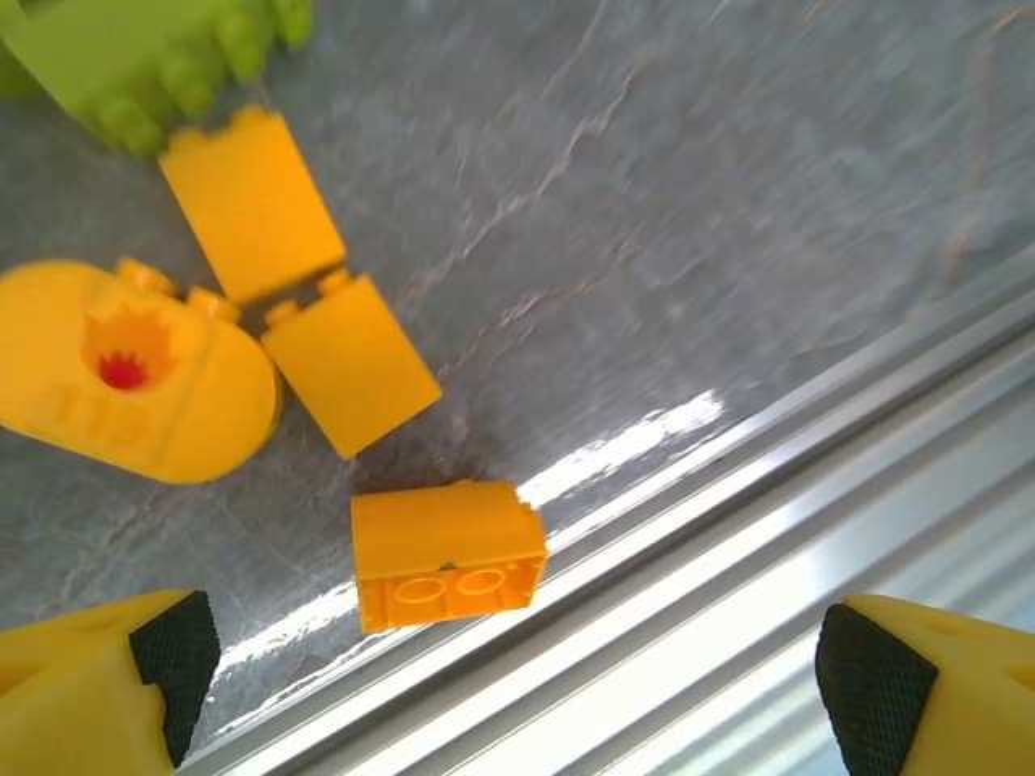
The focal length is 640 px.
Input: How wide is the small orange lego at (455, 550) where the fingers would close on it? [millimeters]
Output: 46
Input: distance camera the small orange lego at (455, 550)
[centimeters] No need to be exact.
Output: 16
